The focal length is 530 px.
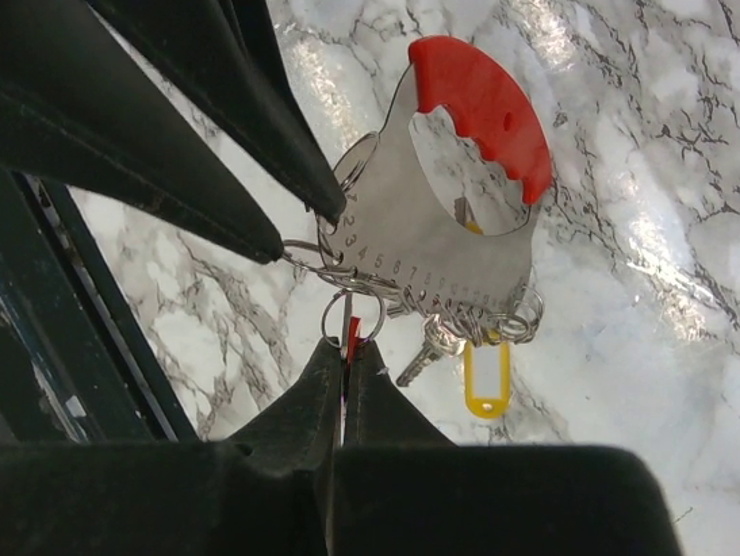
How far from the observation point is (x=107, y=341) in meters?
0.358

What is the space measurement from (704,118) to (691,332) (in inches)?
3.69

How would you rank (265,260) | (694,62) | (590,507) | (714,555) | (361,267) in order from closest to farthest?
1. (590,507)
2. (265,260)
3. (361,267)
4. (694,62)
5. (714,555)

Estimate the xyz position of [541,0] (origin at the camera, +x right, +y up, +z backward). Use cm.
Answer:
(7.4, 11.9, -22.6)

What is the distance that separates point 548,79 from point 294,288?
0.545ft

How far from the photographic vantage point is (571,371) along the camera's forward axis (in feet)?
0.854

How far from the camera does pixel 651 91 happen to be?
22.1 centimetres

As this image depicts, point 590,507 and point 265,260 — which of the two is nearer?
point 590,507

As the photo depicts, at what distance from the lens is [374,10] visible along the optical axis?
9.77 inches

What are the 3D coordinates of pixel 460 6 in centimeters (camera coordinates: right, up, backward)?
(4.1, 12.2, -23.6)

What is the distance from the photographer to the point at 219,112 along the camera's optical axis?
0.086m

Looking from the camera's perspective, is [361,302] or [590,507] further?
[361,302]

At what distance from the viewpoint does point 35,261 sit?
35.6 cm

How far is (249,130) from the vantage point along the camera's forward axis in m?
0.091

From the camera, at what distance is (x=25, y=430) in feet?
1.296

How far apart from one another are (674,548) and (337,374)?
0.087m

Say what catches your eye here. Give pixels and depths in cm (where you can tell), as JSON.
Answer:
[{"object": "silver key", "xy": [421, 356], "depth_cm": 28.2}, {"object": "keyring", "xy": [437, 264]}, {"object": "yellow-tagged key", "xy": [484, 392], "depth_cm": 27.6}]

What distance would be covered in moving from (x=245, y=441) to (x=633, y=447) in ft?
0.796
